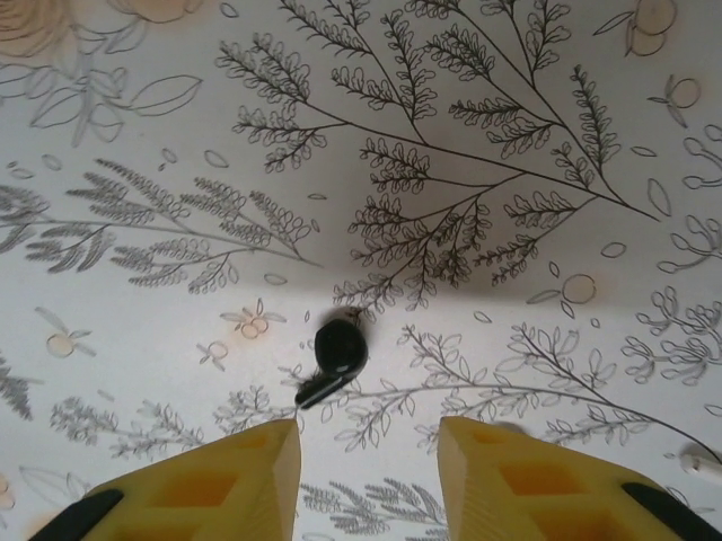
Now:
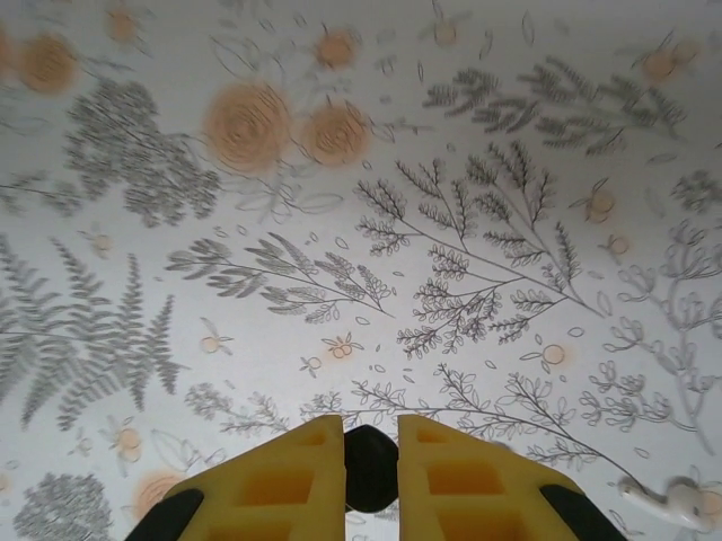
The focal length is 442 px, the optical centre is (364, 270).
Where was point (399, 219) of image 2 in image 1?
[303, 102]
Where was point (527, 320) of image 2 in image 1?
[534, 242]
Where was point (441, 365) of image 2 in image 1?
[407, 328]
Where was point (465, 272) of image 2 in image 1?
[425, 177]
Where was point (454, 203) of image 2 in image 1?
[391, 58]
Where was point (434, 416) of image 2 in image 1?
[407, 400]
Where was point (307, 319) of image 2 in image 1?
[191, 288]
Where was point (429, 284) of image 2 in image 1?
[369, 206]
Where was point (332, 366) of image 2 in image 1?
[244, 351]
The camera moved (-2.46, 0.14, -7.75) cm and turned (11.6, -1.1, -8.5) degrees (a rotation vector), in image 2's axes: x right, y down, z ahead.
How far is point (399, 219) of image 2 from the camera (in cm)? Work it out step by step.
Same point in image 1: (303, 102)
Lens distortion: small
Without the rotation = (303, 102) rotated by (-11.6, 1.1, 8.5) degrees = (332, 192)
Parallax in x = 332 − 399 = -67 px
Pixels from centre = 332 − 364 = -32 px
Depth = (focal length × move right − pixels from centre × move ahead) / parallax = (442 × (-2.46) − (-32) × (-7.75)) / (-67) = (-1087.32 − 248) / (-67) = -1335.32 / (-67) = 19.9 cm
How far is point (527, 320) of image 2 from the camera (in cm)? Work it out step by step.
Same point in image 1: (534, 242)
Lens distortion: small
Without the rotation = (534, 242) rotated by (-11.6, 1.1, 8.5) degrees = (542, 359)
Parallax in y = 359 − 320 = 39 px
Pixels from centre = 359 − 270 = 89 px
Depth = (focal length × move down − pixels from centre × move ahead) / parallax = (442 × 0.14 − 89 × (-7.75)) / 39 = (61.88 − (-689.75)) / 39 = 751.63 / 39 = 19.3 cm
